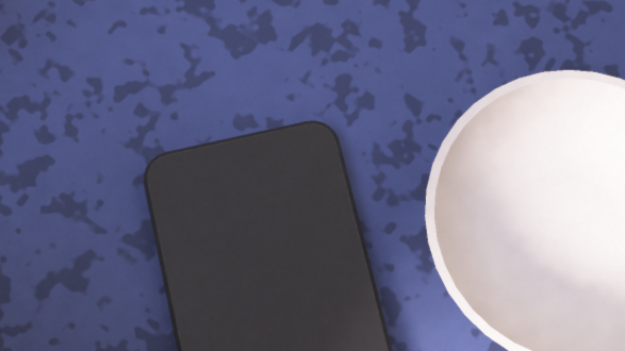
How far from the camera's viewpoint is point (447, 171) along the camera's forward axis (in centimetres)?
39.1

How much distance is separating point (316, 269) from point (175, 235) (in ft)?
0.163

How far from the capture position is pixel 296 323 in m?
0.390

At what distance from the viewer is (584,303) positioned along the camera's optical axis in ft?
1.306

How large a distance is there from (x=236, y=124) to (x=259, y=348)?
0.267 ft

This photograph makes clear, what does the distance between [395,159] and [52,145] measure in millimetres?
122

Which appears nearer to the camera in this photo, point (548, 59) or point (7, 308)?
point (7, 308)

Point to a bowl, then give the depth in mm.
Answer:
(578, 220), 405 mm

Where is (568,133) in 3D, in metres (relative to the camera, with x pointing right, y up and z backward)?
(0.090, 0.015, -0.409)

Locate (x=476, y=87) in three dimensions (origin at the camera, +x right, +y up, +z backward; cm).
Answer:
(6.0, 3.2, -42.1)

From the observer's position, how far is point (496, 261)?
0.401m

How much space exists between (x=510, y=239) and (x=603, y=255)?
0.032 m

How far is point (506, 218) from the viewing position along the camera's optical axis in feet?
1.329

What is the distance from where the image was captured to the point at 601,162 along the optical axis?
41.0 cm

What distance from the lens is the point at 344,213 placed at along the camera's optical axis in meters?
0.400

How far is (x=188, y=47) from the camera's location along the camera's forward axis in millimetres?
423
